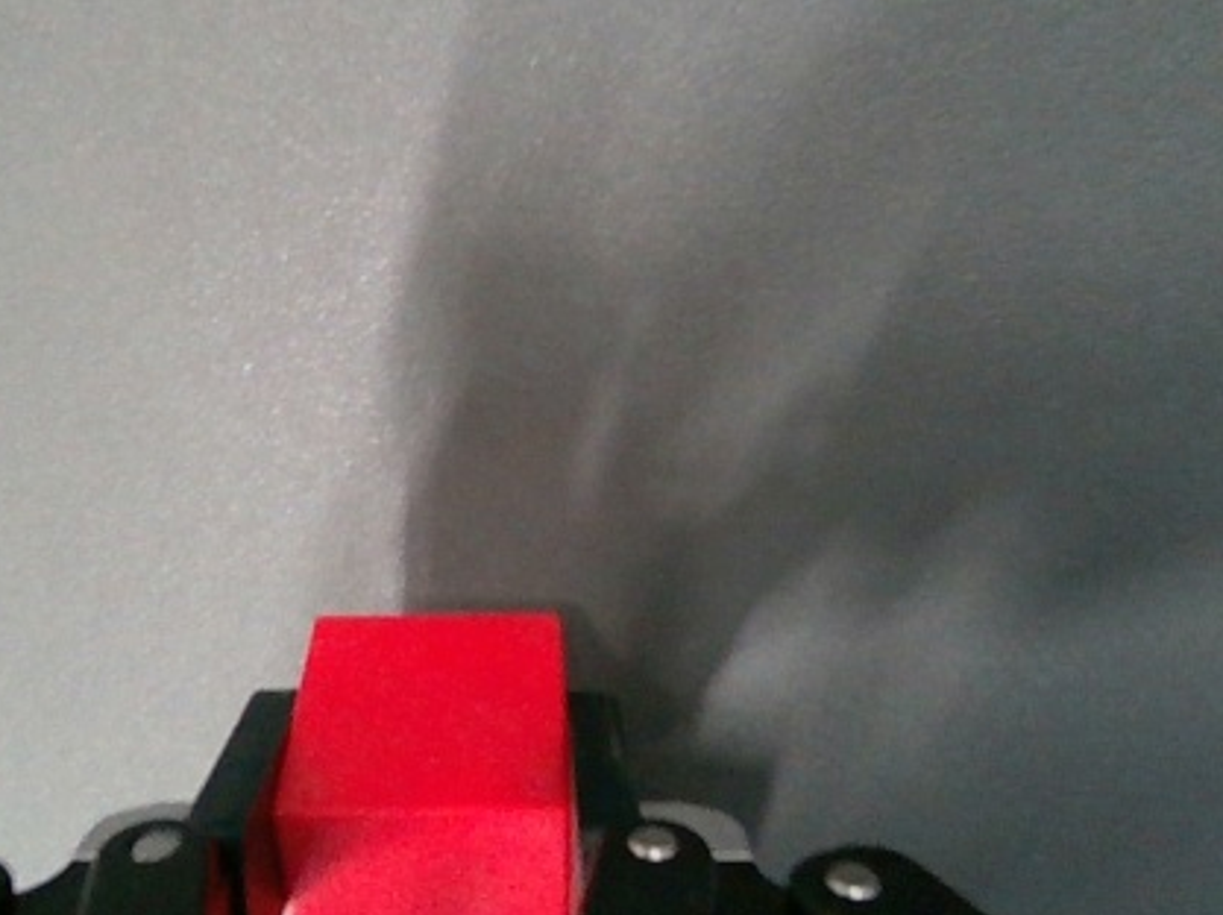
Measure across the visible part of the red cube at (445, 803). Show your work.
Actual size: about 3.4 cm
Edges: (277, 803), (573, 803)
Apparent size = 573 - 277 = 296 px
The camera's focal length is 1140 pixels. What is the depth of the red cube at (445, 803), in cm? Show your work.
Distance from the camera = focal length * actual size / apparent size = 1140 * 3.4 / 296 = 13.1 cm
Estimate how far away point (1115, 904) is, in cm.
16.7
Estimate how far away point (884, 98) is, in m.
0.13
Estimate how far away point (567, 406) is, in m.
0.16
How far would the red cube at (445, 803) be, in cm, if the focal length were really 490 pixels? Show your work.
Distance from the camera = focal length * actual size / apparent size = 490 * 3.4 / 296 = 5.6 cm
